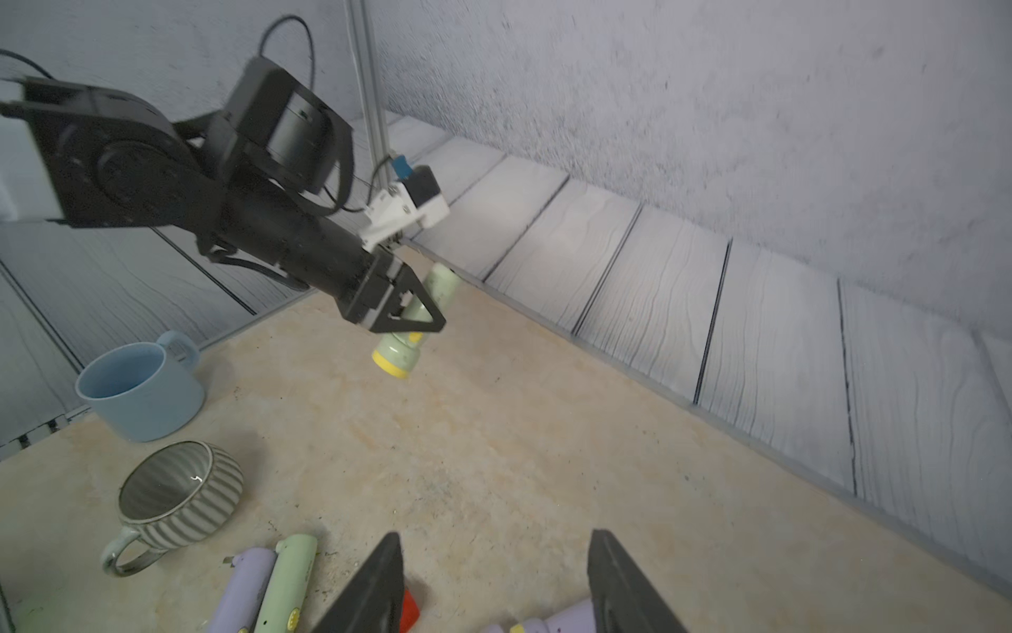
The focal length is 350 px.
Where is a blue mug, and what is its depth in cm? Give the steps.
Position in the image: (163, 401)
Edges: (129, 344), (159, 437)
Apparent size = sqrt((159 - 129)^2 + (437 - 344)^2) = 98 px
True size ≈ 12.3 cm
Distance from the camera = focal length * true size / apparent size = 350 * 12.3 / 98 = 43.9 cm
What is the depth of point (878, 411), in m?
0.426
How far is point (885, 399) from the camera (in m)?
0.420
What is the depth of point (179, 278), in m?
0.563
